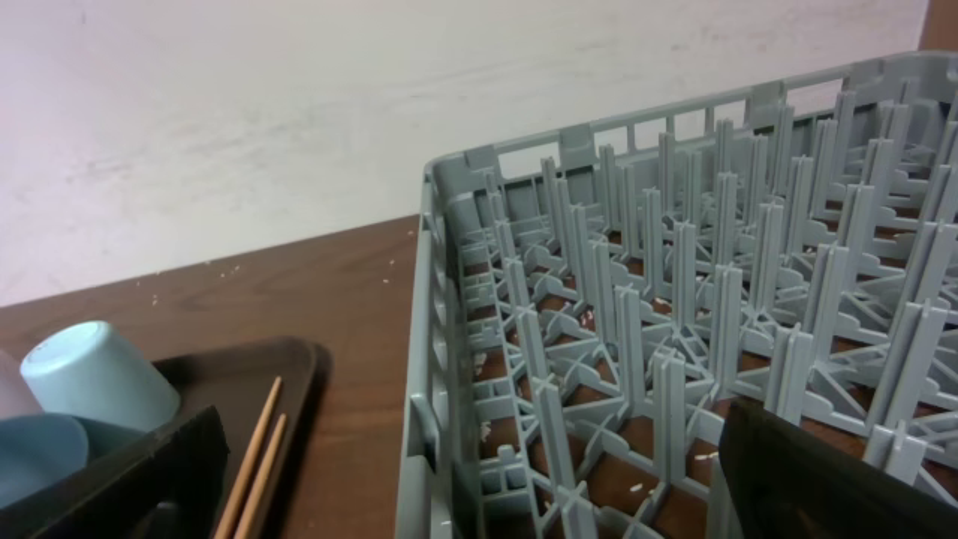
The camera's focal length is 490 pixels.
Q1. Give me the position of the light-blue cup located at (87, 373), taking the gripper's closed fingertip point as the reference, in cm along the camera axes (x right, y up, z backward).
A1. -25.9, -3.6, -22.7

